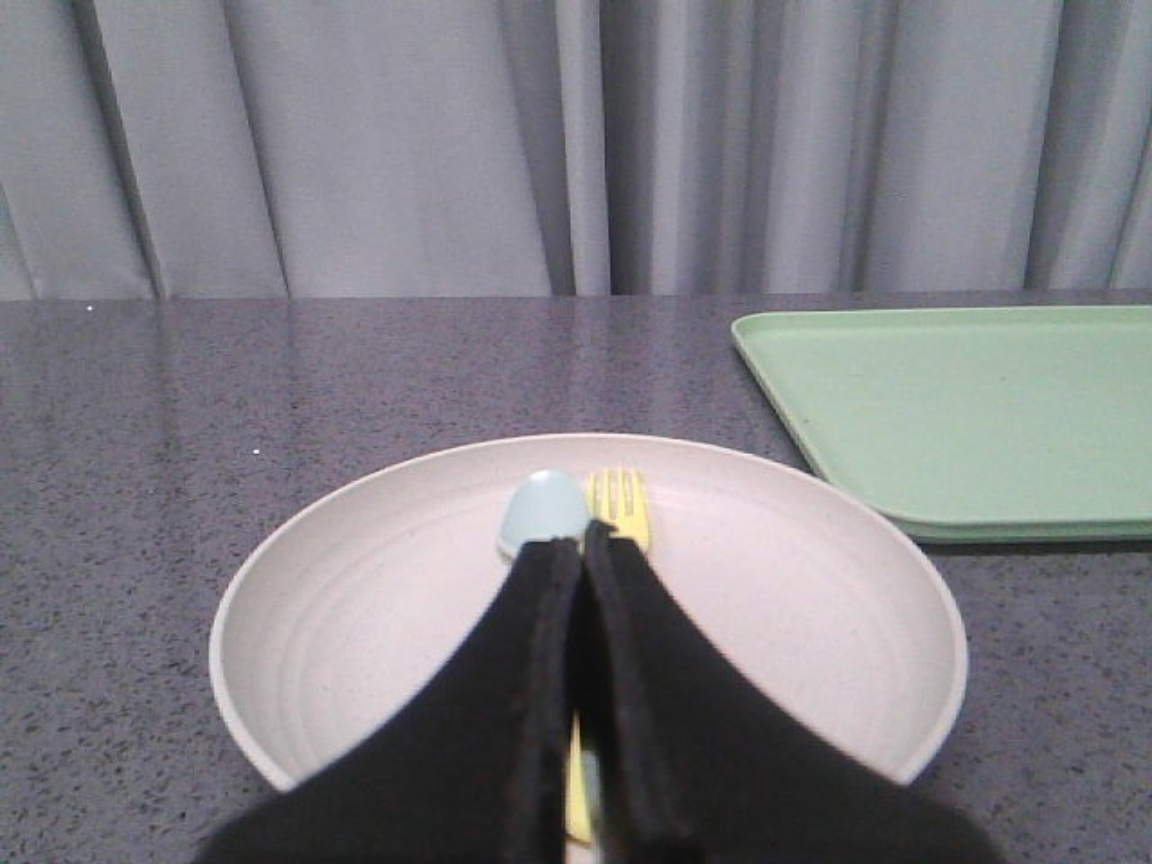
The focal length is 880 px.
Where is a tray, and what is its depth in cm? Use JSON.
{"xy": [981, 423], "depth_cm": 41.4}
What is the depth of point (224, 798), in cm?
21.3
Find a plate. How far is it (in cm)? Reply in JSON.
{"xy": [357, 598], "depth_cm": 28.0}
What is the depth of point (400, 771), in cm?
6.6
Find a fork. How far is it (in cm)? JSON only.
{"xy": [618, 495], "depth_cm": 33.2}
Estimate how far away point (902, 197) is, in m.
0.66
